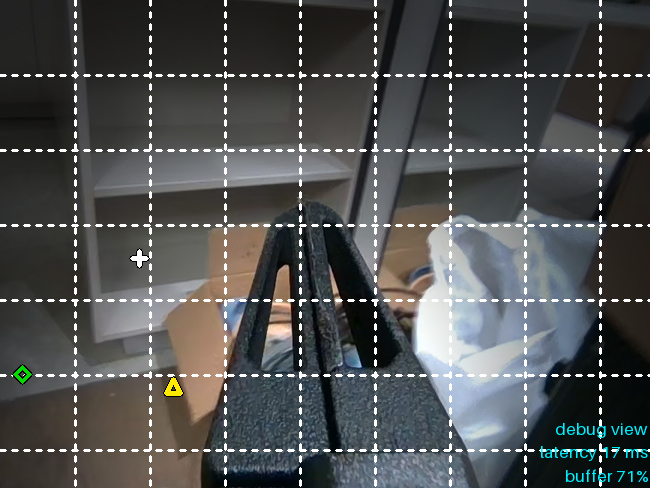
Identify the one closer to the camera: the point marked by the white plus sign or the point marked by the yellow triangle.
For the point marked by the white plus sign versus the point marked by the yellow triangle, closer to the camera is the point marked by the yellow triangle.
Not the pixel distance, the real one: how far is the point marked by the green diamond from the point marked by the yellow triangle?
A string stretched from the point marked by the green diamond to the point marked by the yellow triangle would measure 13.1 inches.
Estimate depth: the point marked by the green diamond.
The distance between the lens and the point marked by the green diamond is 39.5 inches.
